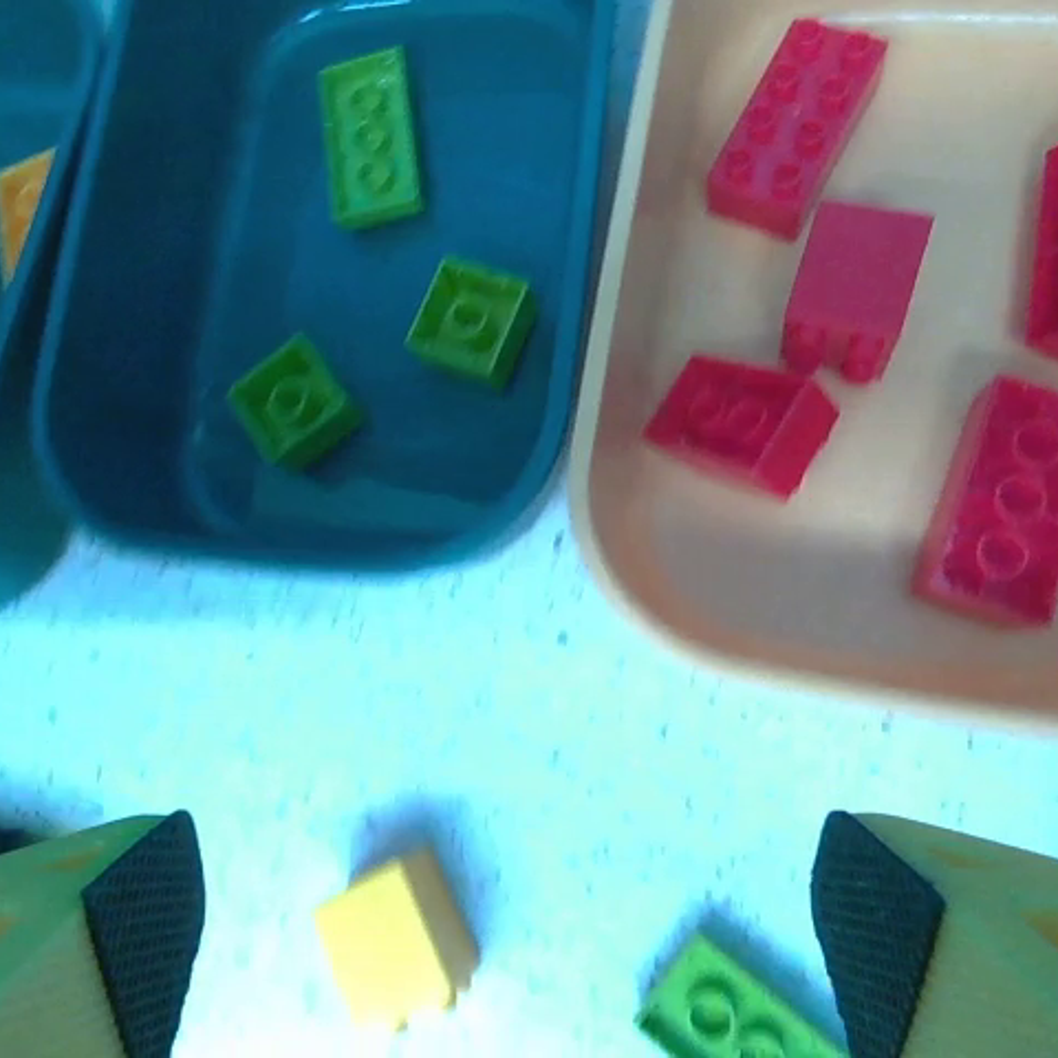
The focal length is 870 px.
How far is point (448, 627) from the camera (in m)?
0.287
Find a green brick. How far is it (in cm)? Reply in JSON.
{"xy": [371, 142], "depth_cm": 31.6}
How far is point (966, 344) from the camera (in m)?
0.264
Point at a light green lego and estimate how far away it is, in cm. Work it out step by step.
Position in the image: (474, 320)
Edge pixels: (453, 371), (495, 271)
Span in pixels = sqrt((495 - 453)^2 + (371 - 271)^2) = 108 px
Actual span ≈ 3.5 cm
Distance = focal length * actual span / span in pixels = 870 * 3.5 / 108 = 28.2 cm
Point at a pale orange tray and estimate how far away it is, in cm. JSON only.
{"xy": [779, 589], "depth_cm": 26.3}
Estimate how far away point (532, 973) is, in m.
0.261
